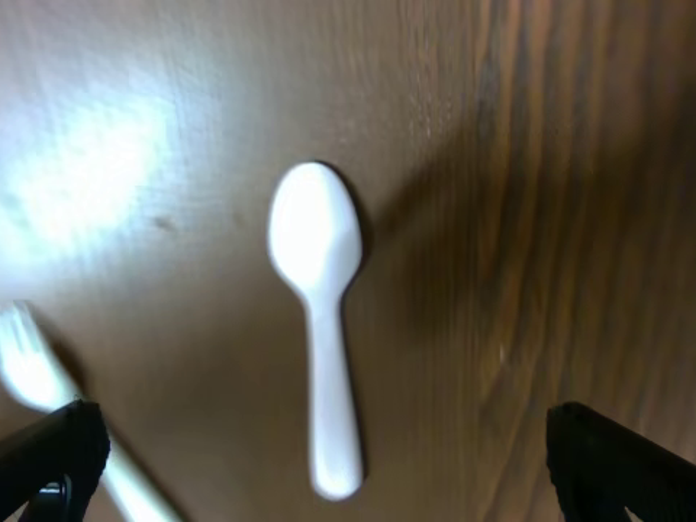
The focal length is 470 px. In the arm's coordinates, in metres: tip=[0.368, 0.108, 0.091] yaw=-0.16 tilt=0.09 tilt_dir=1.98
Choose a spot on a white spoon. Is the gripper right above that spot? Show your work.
White spoon: at (316, 248)
Going straight down, the gripper lands at: (328, 256)
Error right in the image ≈ -0.006 m
Error up in the image ≈ 0.003 m
Image right, in the arm's axes = (cos(yaw), sin(yaw)) = (cos(-0.16), sin(-0.16)) = (0.987, -0.159)
Image up, in the arm's axes = (-sin(yaw), cos(yaw)) = (0.159, 0.987)
Move = error right · image right + error up · image up = -0.006 · (0.987, -0.159) + 0.003 · (0.159, 0.987) = (-0.005, 0.004) m
New position = tip + move = (0.368, 0.108) + (-0.005, 0.004) = (0.363, 0.112) m
Length of the move = √((-0.005)² + 0.004²) = 0.006 m
Lined up (within 0.02 m)? 0.006 < 0.02, so yes
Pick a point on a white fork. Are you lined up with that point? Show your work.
White fork: at (35, 379)
Going straight down, the gripper lands at: (328, 256)
Error right in the image ≈ -0.139 m
Error up in the image ≈ -0.069 m
Image right, in the arm's axes = (cos(yaw), sin(yaw)) = (cos(-0.16), sin(-0.16)) = (0.987, -0.159)
Image up, in the arm's axes = (-sin(yaw), cos(yaw)) = (0.159, 0.987)
Move = error right · image right + error up · image up = -0.139 · (0.987, -0.159) + (-0.069) · (0.159, 0.987) = (-0.148, -0.046) m
New position = tip + move = (0.368, 0.108) + (-0.148, -0.046) = (0.220, 0.062) m
Length of the move = √((-0.148)² + (-0.046)²) = 0.155 m
Lined up (within 0.02 m)? 0.155 ≥ 0.02, so no
